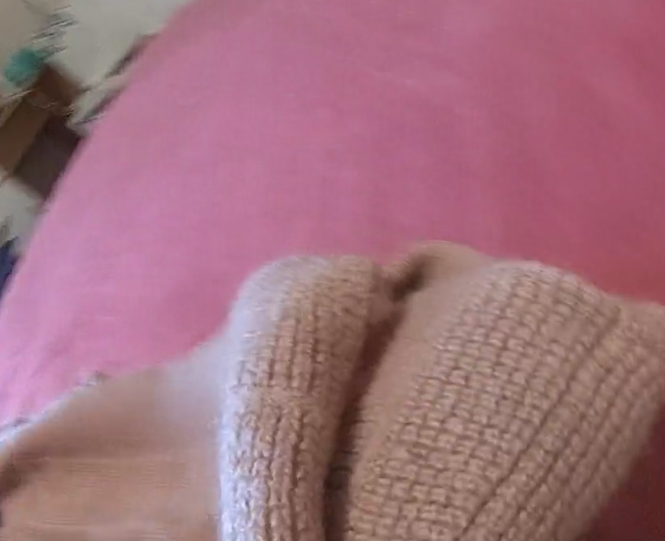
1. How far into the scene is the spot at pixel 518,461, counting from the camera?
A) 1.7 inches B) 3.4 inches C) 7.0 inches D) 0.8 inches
B) 3.4 inches
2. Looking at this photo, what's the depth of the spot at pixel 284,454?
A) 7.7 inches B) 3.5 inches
B) 3.5 inches
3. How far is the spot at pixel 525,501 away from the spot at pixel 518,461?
0.3 inches
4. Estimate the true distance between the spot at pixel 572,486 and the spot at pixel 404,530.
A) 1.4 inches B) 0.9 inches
A) 1.4 inches
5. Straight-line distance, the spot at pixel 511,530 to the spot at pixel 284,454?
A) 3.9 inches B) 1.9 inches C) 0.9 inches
B) 1.9 inches
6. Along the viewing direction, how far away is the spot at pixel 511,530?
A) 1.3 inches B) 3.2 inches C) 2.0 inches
B) 3.2 inches
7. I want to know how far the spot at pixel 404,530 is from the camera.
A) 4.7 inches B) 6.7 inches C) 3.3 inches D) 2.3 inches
C) 3.3 inches
